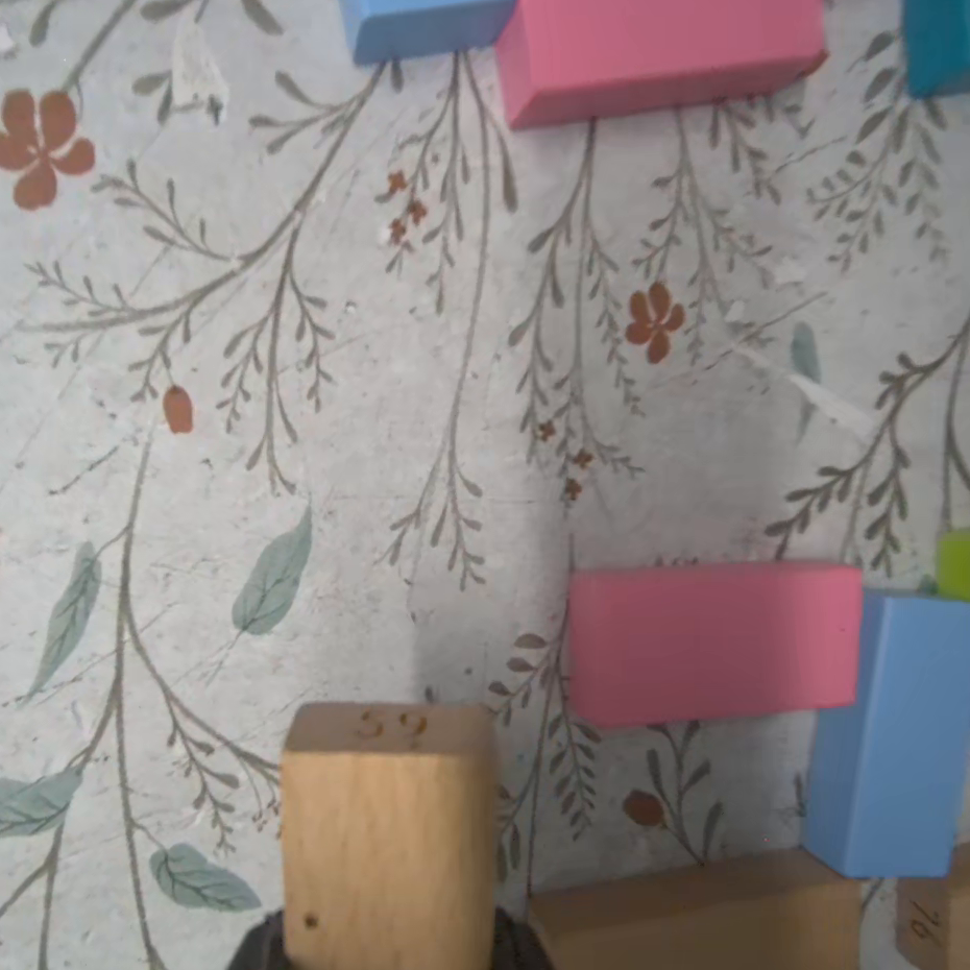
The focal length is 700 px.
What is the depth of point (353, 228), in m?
0.137
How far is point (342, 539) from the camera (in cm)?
14.3
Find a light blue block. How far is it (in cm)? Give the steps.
Location: (423, 3)
Edges: (341, 6), (513, 6)
Apparent size = 513 - 341 = 172 px
True size: about 3.1 cm
Depth = focal length * true size / apparent size = 700 * 3.1 / 172 = 12.6 cm
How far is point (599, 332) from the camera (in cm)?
14.9
